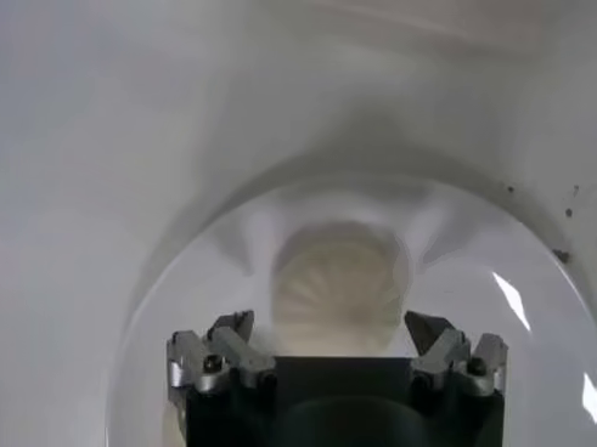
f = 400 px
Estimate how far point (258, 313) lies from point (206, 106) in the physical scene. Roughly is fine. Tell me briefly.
14 cm
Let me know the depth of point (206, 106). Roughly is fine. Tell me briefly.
Maybe 26 cm.
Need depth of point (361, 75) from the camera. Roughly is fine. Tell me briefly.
Estimated at 26 cm.
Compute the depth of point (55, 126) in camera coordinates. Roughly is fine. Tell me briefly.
26 cm or so.
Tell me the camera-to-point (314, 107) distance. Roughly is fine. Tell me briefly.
Close to 26 cm.
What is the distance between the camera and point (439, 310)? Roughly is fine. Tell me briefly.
About 26 cm.
